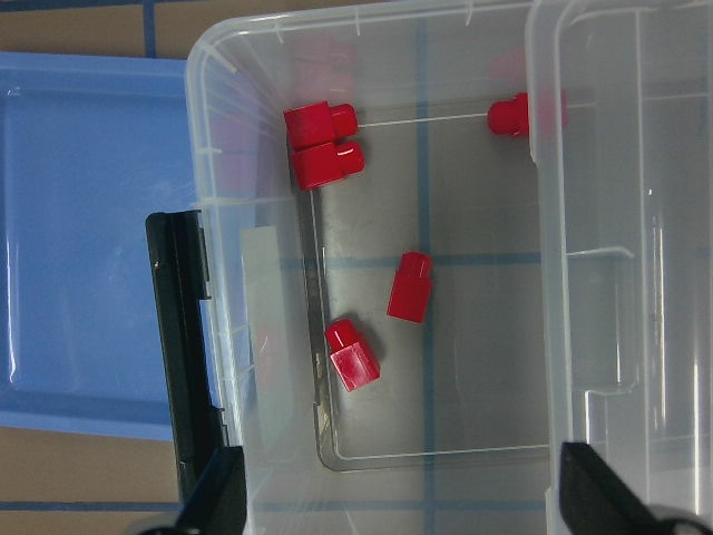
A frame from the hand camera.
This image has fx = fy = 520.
How far does the arm still need to advance before the fingertips are even with the blocks at 409,287?
A) 84.9cm
B) 27.2cm
C) 48.1cm
=> B)
Can you tell me the distance from the gripper's fingers to the tray at 90,245?
A) 41.8cm
B) 15.0cm
C) 25.1cm
=> A)
The blocks at 409,287 sit on which side of the fingers, left or right?
A) right
B) left
=> A)
In the gripper's own frame, where vertically is the blocks at 409,287 compared with the gripper's line of pointing?
=> 1.2cm up
